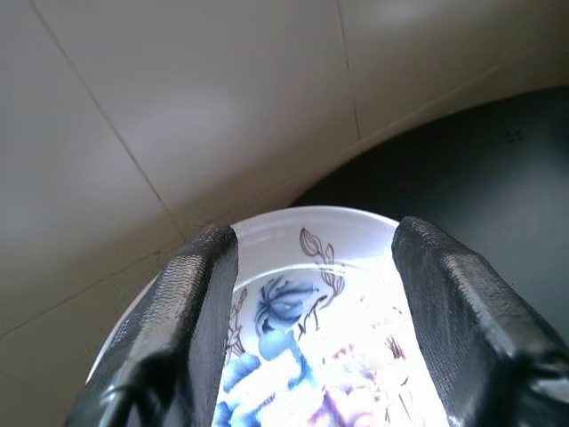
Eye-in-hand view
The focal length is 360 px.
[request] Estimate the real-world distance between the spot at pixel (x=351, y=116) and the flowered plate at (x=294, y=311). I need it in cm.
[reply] Around 19.9 cm, point to point.
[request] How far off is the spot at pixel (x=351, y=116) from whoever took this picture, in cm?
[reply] 34.4 cm or so.
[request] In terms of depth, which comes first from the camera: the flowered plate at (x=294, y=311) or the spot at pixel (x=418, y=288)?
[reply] The nearer one is the spot at pixel (x=418, y=288).
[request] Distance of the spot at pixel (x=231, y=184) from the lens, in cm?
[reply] Looks like 31.9 cm.
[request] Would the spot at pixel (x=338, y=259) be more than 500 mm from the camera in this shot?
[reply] no
